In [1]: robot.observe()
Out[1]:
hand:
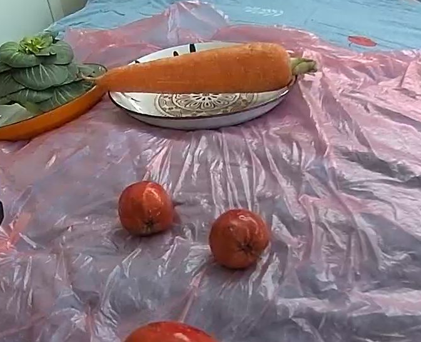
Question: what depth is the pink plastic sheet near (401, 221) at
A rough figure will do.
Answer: Around 21 cm.

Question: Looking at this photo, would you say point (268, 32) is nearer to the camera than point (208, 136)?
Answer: no

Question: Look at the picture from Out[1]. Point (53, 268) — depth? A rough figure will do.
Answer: 22 cm, roughly.

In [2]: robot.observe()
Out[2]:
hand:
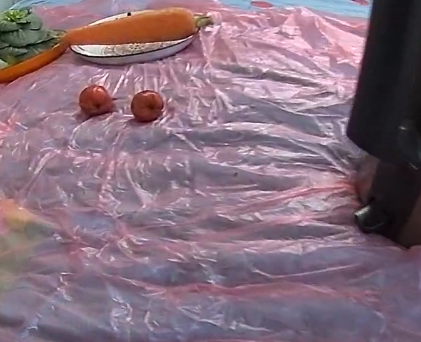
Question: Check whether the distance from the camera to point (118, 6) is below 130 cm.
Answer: yes

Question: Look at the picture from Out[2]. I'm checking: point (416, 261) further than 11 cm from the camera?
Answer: yes

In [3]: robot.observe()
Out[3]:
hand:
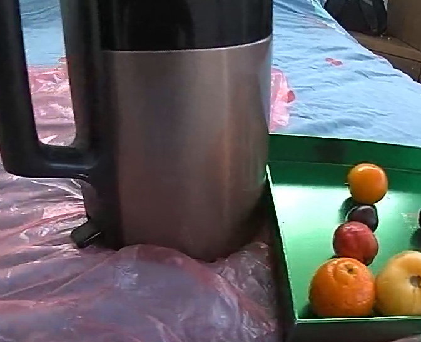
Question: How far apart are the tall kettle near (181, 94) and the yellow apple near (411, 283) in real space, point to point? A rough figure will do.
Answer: About 18 cm apart.

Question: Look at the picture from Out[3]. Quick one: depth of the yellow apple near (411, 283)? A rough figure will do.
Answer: Around 21 cm.

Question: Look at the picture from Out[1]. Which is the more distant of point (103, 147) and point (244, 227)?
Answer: That's point (103, 147).

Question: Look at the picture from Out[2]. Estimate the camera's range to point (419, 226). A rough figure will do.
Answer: 24 cm, roughly.

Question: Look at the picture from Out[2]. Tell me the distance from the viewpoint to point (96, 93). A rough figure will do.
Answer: 39 cm or so.

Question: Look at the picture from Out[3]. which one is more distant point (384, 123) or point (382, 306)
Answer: The more distant is point (384, 123).

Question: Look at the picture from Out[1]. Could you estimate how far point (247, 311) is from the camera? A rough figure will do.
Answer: About 18 cm.

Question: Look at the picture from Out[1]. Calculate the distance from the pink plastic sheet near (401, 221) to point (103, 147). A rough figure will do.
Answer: It's about 23 cm.

